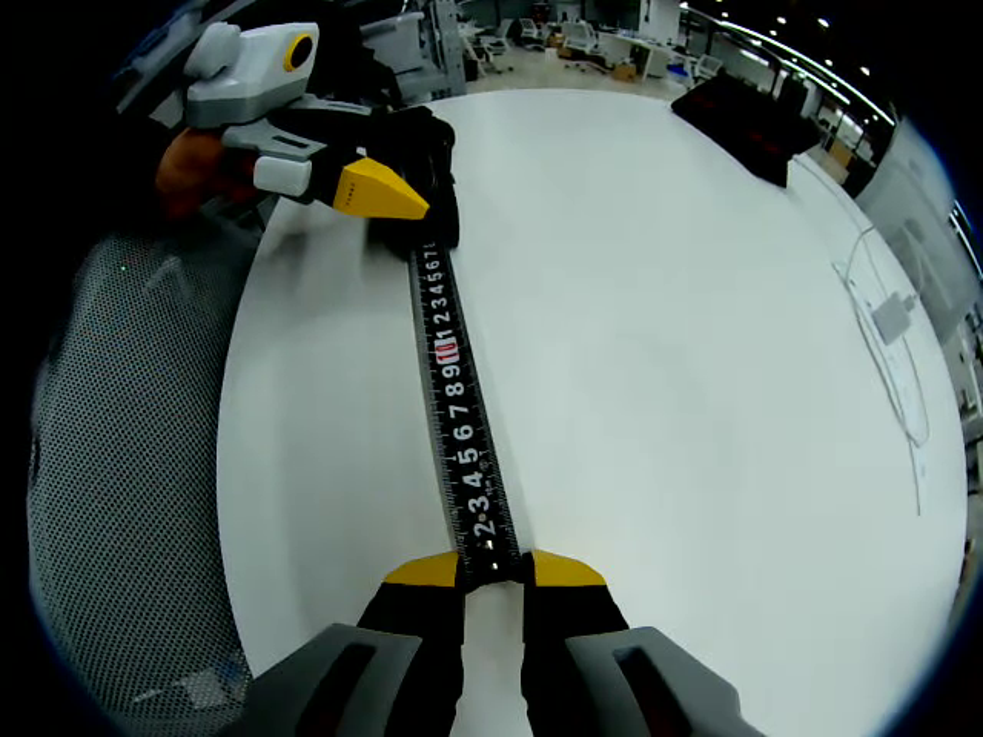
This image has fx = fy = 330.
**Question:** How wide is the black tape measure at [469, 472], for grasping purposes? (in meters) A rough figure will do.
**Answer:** 0.02 meters

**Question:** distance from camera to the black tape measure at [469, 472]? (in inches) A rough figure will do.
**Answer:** 4 inches

